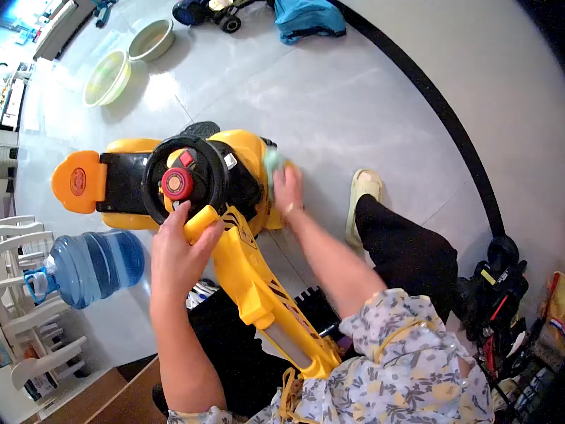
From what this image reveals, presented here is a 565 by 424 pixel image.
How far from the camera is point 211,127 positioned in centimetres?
64.7

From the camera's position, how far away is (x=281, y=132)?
69.5cm

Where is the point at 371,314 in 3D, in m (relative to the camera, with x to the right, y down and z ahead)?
(0.117, 0.130, 0.240)

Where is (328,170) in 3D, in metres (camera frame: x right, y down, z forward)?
(0.149, -0.132, 0.678)

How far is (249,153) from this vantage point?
497 mm

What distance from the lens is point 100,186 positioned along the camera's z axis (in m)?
0.464

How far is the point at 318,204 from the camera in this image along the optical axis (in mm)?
687

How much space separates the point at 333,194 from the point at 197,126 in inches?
19.54

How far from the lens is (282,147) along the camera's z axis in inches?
27.45

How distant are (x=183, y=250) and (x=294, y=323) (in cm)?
17.1

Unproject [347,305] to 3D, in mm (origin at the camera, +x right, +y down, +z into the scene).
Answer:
(103, 142, 302)

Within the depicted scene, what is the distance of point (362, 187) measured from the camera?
619 millimetres

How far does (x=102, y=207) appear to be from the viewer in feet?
1.566

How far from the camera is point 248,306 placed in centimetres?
24.2
